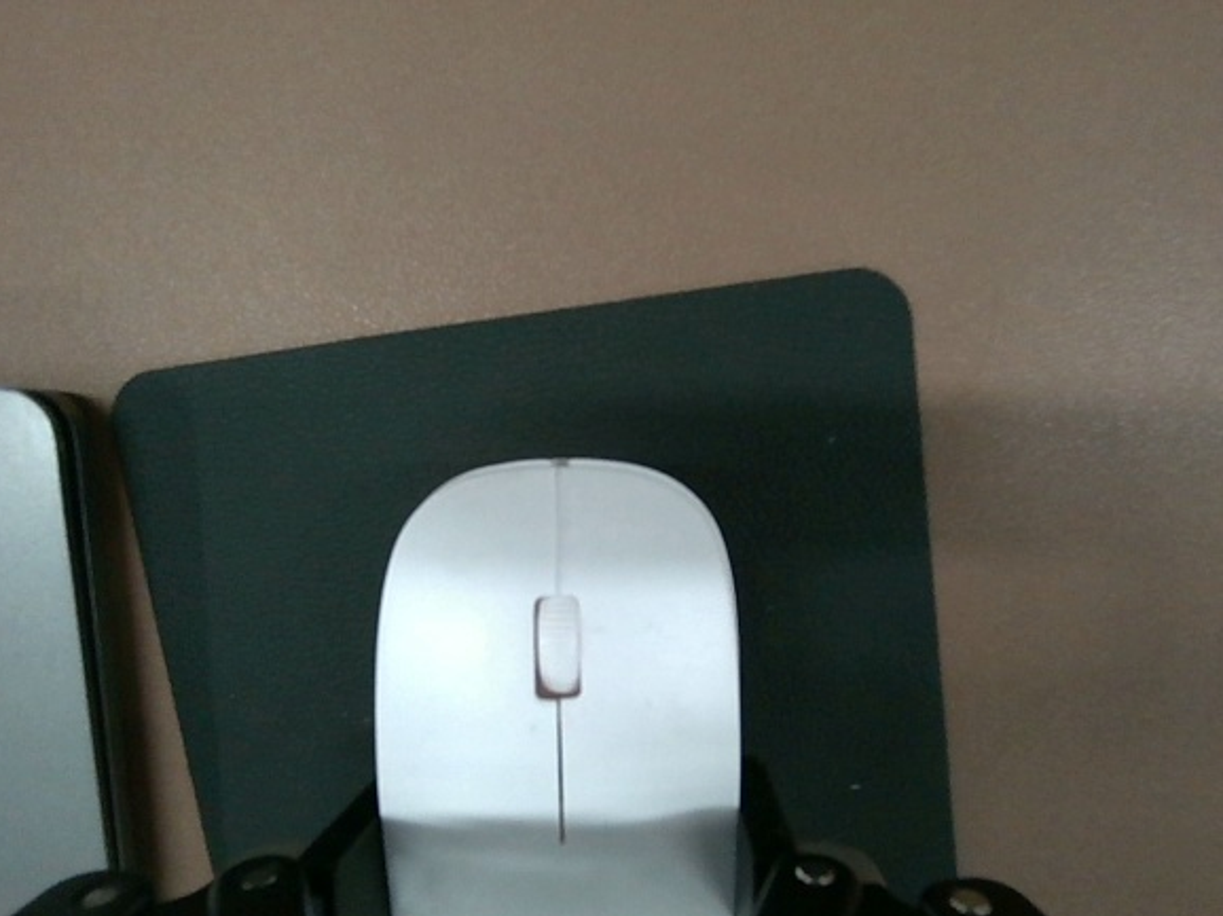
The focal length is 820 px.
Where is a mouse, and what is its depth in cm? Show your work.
Location: (559, 675)
Edges: (375, 737), (739, 737)
Span in the image = 739 - 375 = 364 px
Real span: about 5.5 cm
Depth = focal length * real span / span in the image = 820 * 5.5 / 364 = 12.4 cm
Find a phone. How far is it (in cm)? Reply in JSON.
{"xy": [32, 794], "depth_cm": 16.7}
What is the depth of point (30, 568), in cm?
16.0
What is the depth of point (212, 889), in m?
0.113
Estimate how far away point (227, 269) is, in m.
0.163
